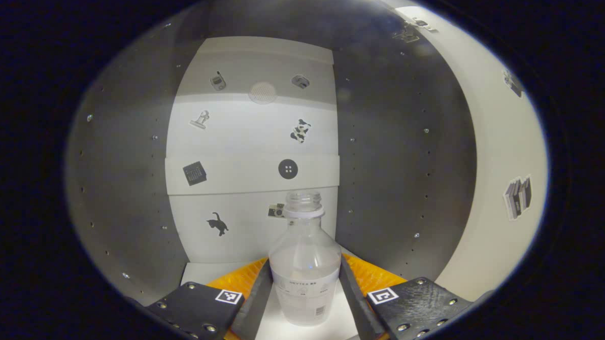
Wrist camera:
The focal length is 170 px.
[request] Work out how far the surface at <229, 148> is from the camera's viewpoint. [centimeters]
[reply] 26.6 centimetres
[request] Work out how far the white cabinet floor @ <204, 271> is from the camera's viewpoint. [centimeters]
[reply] 20.9 centimetres
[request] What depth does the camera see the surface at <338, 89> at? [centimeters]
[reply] 33.9 centimetres
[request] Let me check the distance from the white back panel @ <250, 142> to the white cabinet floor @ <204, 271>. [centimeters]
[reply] 30.0 centimetres
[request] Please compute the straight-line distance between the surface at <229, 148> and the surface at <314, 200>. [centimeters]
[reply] 22.0 centimetres
